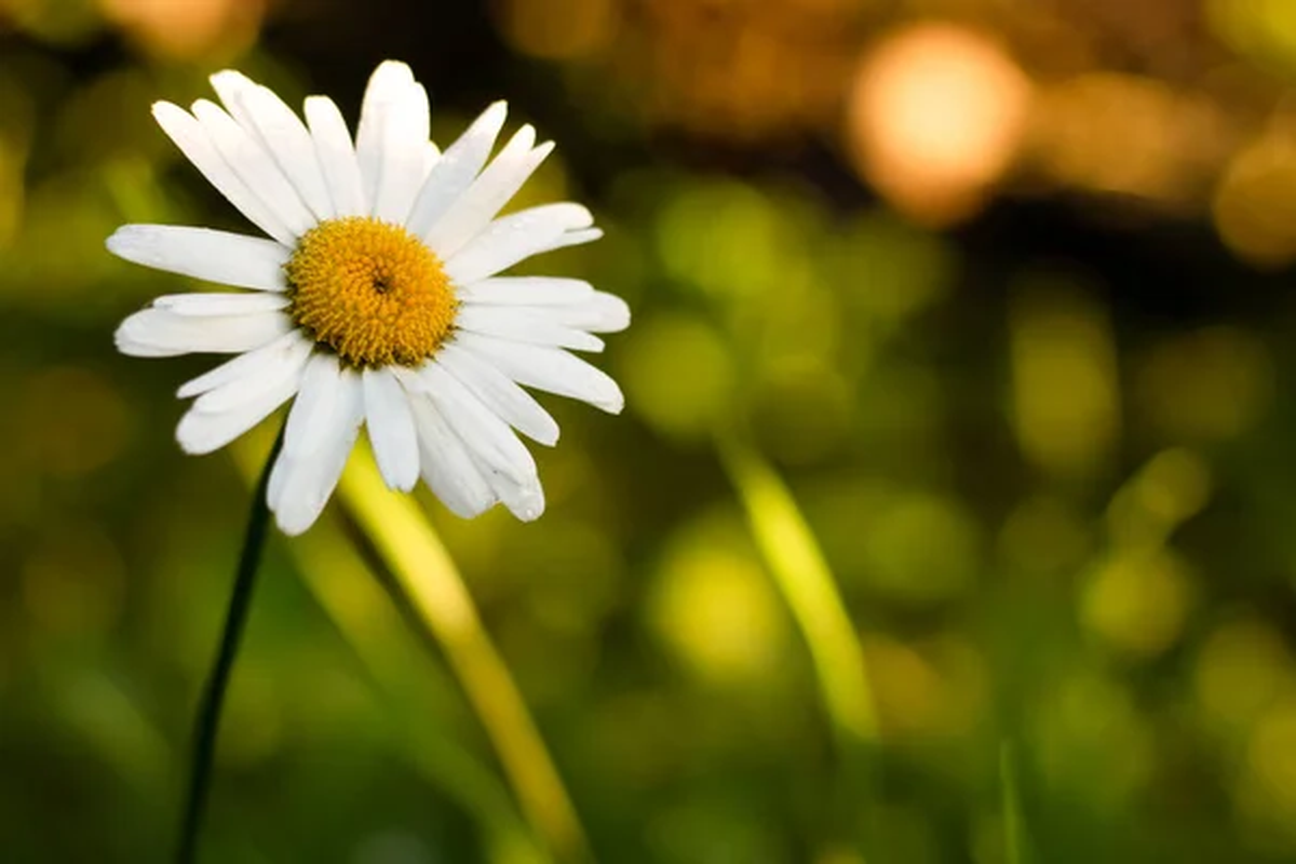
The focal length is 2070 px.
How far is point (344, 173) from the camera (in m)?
0.20
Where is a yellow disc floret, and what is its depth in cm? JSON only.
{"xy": [370, 292], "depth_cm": 19.7}
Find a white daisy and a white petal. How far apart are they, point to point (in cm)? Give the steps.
White daisy: at (372, 297), depth ≈ 19.7 cm
White petal: at (204, 255), depth ≈ 18.7 cm
Gap in the image plane ≈ 1.4 cm
Depth gap = 19.7 - 18.7 = 1.0 cm
Straight-line distance = √(gap in the image plane² + depth gap²) = √(1.4² + 1.0²) = 1.7 cm
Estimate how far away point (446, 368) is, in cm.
19.7
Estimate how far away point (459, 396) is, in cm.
19.3
